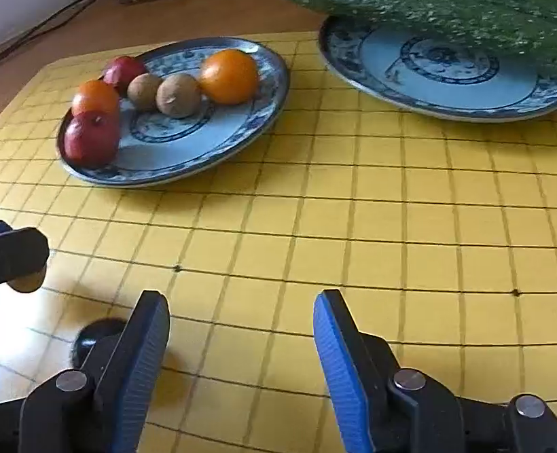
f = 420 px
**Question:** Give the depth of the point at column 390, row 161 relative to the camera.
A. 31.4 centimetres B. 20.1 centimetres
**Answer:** B.

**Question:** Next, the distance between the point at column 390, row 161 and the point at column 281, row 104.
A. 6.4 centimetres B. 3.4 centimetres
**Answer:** A.

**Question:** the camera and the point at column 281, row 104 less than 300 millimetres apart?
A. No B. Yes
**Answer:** B.

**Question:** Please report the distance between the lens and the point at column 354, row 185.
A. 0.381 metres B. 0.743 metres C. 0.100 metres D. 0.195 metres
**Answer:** D.

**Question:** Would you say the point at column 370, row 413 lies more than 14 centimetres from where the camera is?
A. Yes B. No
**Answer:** B.

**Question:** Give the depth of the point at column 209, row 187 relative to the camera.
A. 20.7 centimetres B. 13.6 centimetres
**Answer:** A.

